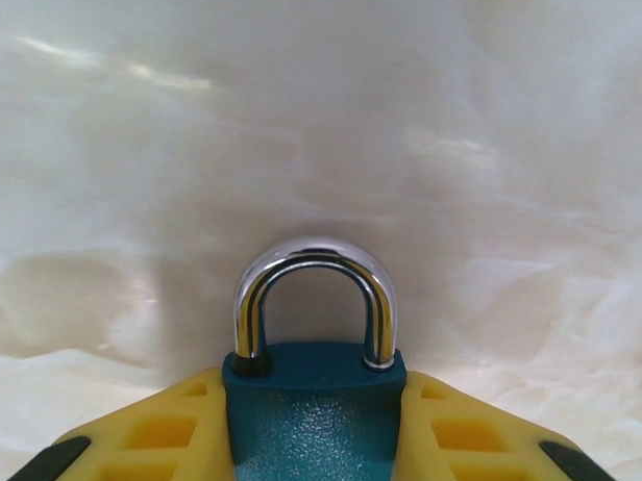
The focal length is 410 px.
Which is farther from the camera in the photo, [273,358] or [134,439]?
[273,358]

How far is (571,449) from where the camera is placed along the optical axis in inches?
2.45

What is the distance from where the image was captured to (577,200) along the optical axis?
87 mm

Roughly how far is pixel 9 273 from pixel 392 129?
80mm

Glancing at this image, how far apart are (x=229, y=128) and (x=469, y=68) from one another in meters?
0.044

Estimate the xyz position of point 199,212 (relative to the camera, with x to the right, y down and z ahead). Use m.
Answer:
(-0.024, -0.005, 0.079)

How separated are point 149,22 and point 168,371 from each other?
72 mm

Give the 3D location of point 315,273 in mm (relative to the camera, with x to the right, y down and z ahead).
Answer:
(-1, 7, 87)

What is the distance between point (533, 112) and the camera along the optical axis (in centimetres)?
7.9

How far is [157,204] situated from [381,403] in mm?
57

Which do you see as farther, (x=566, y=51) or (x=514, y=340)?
(x=514, y=340)

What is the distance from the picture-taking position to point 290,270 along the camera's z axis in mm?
80

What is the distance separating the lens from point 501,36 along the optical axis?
0.073 metres

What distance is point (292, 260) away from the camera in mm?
79

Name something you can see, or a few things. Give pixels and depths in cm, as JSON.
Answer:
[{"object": "teal padlock", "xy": [312, 430], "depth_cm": 8.2}, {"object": "chrome shackle", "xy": [314, 258], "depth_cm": 7.9}]

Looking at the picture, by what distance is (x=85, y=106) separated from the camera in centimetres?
6.9

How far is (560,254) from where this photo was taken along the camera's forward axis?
3.64 inches
